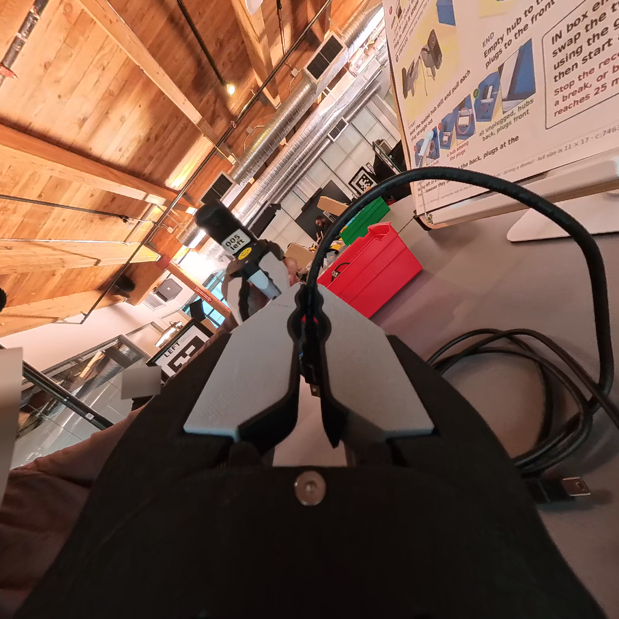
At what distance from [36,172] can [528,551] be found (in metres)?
3.97

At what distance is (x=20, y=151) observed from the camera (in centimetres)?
208.6

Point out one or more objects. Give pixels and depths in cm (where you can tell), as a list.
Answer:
- green bin (365, 217)
- instruction board (502, 100): 19.7 cm
- red bin (368, 271): 46.0 cm
- black usb cable (502, 187)

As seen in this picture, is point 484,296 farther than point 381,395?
Yes

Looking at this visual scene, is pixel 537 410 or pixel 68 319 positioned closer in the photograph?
pixel 537 410

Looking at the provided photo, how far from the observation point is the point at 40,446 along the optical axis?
3.27 meters

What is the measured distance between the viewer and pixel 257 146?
4332mm

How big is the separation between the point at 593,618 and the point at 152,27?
393.1 centimetres

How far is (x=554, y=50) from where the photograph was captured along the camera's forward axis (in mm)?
157

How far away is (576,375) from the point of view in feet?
0.53

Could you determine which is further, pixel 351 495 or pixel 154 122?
pixel 154 122

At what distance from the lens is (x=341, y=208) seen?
1.64 metres

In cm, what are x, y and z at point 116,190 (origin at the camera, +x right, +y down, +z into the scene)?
(-231.8, -143.7, 312.5)

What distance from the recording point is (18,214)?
2.75 metres

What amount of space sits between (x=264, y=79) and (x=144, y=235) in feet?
10.59

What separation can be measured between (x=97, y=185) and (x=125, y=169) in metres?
0.70

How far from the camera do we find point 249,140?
468.0 cm

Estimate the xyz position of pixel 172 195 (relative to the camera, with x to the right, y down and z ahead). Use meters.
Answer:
(-2.263, -1.884, 4.294)
